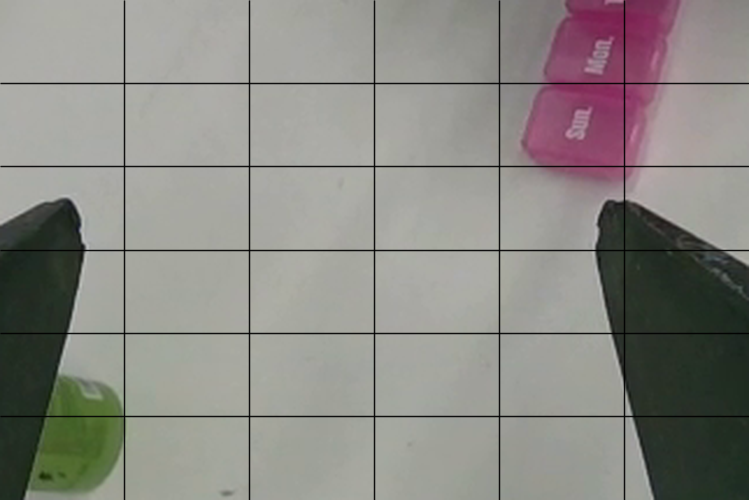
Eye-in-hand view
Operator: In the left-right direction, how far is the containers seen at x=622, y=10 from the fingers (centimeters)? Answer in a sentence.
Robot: Lining my fingers up with the containers seen at x=622, y=10 takes a sideways move of 10.0cm to the right.
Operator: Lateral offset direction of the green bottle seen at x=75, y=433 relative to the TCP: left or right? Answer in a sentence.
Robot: Horizontally, the green bottle seen at x=75, y=433 is offset from the gripper to the left.
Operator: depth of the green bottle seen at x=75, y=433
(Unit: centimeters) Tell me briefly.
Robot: The depth of the green bottle seen at x=75, y=433 is 38.6cm.
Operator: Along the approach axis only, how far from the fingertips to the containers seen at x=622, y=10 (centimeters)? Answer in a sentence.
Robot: Ignoring sideways offset, the containers seen at x=622, y=10 are ahead of the fingertips along the gripper's pointing direction by 15.5cm.
